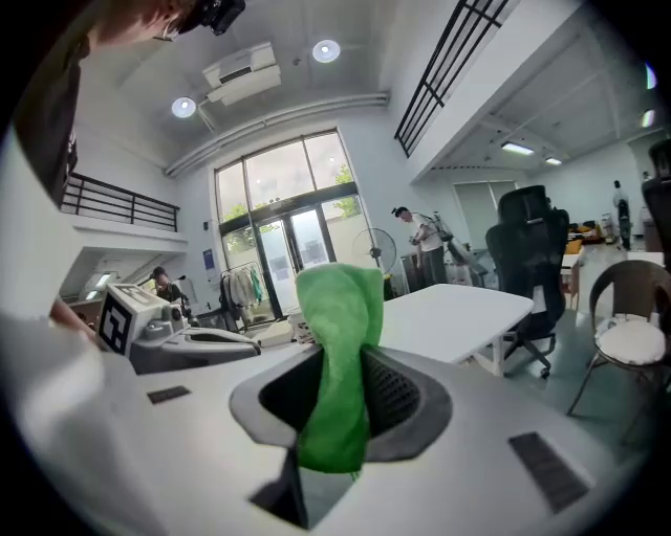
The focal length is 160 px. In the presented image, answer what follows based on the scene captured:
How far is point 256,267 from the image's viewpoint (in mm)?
3221

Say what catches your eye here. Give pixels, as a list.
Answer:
- cloth [337,356]

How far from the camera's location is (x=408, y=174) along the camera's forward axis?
3.251 meters

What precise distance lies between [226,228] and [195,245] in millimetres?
930

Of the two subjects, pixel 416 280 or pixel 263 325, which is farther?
pixel 263 325

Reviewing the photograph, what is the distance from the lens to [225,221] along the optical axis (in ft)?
11.205

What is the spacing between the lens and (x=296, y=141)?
3.509 m

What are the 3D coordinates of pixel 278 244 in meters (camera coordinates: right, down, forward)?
(-1.489, -0.514, 3.528)

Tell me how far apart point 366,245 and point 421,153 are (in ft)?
7.121

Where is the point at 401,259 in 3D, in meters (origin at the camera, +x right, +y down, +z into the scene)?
(1.096, -0.134, 2.829)

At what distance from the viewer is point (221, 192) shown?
344.9 cm

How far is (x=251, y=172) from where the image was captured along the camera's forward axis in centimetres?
348.8

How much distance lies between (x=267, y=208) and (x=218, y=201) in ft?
5.102

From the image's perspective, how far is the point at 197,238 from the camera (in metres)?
3.094

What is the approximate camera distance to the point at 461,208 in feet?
10.968

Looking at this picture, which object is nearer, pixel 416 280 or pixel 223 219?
pixel 416 280

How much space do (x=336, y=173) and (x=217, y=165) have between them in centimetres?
334.5
